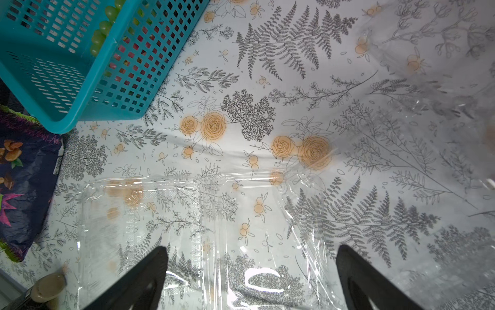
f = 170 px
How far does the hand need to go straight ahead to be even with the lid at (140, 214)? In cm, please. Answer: 14.9 centimeters
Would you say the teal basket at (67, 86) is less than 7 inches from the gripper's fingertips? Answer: No
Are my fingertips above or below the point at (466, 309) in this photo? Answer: Above
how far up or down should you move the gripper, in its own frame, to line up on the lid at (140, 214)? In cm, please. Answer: Down 11.8 centimeters
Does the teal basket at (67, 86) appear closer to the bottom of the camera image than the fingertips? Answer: No
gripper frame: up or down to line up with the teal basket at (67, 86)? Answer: Up
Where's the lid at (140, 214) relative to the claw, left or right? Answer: Left
